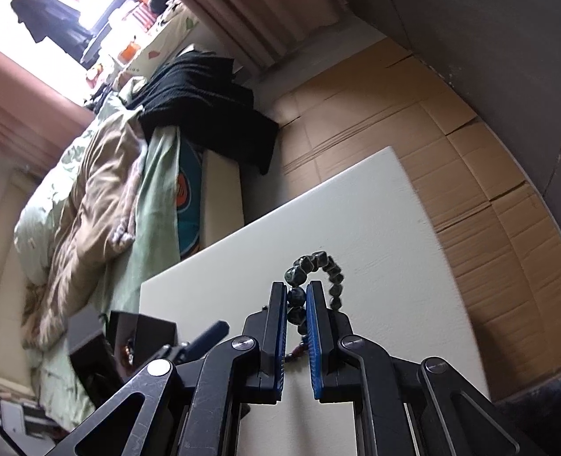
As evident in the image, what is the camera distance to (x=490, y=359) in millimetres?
394

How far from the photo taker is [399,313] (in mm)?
179

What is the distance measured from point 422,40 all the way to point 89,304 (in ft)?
4.201

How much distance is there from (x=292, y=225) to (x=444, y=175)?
0.554 metres

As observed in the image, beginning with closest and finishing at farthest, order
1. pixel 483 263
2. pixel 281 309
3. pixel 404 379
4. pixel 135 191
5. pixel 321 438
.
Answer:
pixel 404 379 < pixel 281 309 < pixel 321 438 < pixel 483 263 < pixel 135 191

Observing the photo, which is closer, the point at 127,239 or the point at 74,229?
the point at 127,239

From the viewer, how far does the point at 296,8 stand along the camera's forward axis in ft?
3.577

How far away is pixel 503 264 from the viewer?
1.472 feet

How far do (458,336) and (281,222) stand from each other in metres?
0.201

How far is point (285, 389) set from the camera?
21.0 cm

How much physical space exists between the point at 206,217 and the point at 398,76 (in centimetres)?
84.0

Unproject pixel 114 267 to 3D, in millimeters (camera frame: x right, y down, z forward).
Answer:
(-374, 91, 525)

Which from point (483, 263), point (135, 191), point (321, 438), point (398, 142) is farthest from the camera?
point (398, 142)

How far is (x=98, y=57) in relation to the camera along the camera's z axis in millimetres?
1524

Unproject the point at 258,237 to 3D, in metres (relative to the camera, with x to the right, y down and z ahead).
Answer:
(-0.024, 0.010, 0.299)

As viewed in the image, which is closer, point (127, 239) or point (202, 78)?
point (127, 239)

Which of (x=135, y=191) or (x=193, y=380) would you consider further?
(x=135, y=191)

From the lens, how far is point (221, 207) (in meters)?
0.778

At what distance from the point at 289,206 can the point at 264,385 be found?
233 mm

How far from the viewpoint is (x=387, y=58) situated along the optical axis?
0.903 m

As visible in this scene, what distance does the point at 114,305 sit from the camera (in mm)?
470

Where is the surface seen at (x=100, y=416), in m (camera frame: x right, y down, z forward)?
(-0.046, 0.047, 0.044)

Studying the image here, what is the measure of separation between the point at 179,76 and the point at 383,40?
0.906m
